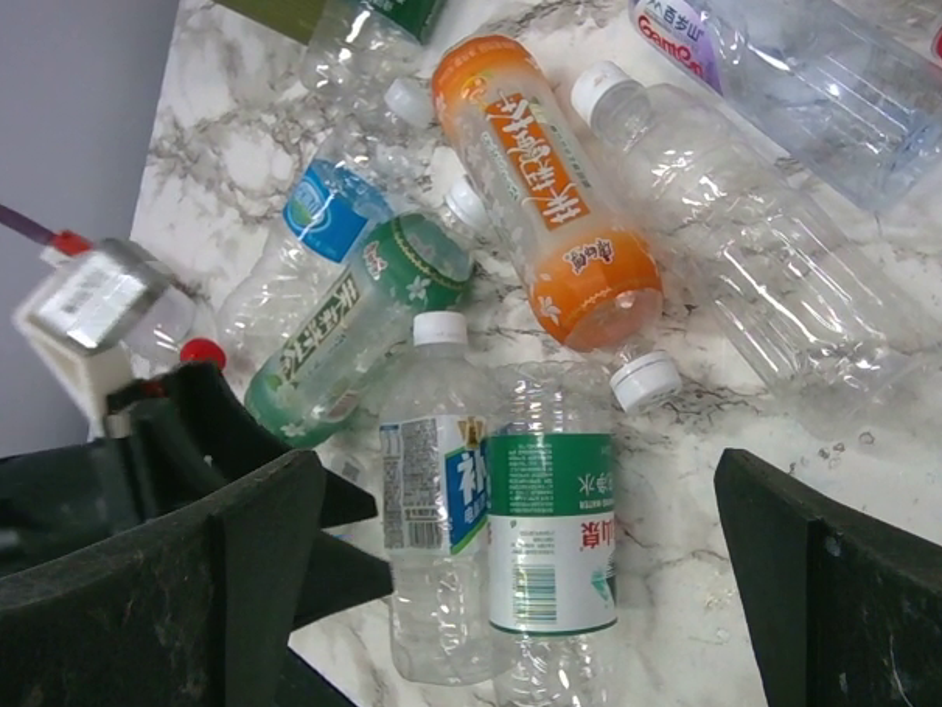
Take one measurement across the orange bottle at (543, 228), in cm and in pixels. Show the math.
Actual span ≈ 5.3 cm
Opposite edges: (508, 246), (606, 198)
Apparent span = √((606 - 508)² + (246 - 198)²) = 109 px
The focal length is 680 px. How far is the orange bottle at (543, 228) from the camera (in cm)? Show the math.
Distance = focal length × actual span / apparent span = 680 × 5.3 / 109 = 33.1 cm
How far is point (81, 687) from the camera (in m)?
0.07
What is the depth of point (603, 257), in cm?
30.4
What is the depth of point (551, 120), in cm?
34.1
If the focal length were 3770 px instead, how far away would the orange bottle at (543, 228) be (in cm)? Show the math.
Distance = focal length × actual span / apparent span = 3770 × 5.3 / 109 = 183.3 cm
